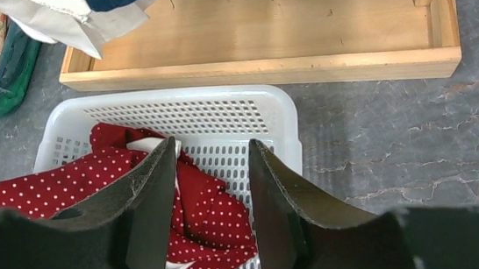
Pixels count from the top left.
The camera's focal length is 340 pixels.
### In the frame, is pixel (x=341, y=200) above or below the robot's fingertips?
below

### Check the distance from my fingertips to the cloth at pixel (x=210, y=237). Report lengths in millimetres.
about 313 mm

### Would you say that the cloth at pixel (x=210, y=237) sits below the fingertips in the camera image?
yes

